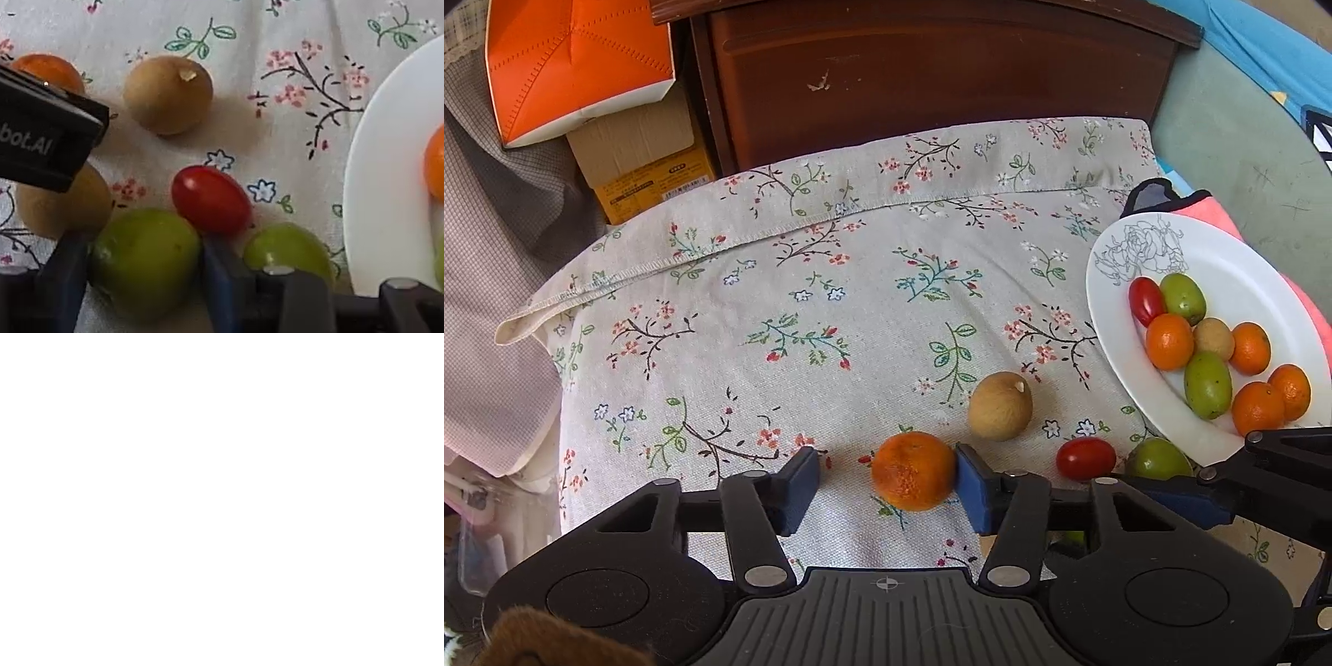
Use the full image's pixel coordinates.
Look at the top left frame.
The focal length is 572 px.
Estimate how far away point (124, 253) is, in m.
0.132
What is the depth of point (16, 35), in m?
0.249
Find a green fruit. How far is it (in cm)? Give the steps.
Pixel: (147, 261)
Opposite edges: (109, 299), (187, 222)
Span in the image = sqrt((187 - 109)**2 + (299 - 222)**2) = 110 px
Real span ~ 2.7 cm
Distance from the camera = focal length * real span / span in the image = 572 * 2.7 / 110 = 14.0 cm
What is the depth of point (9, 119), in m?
0.111
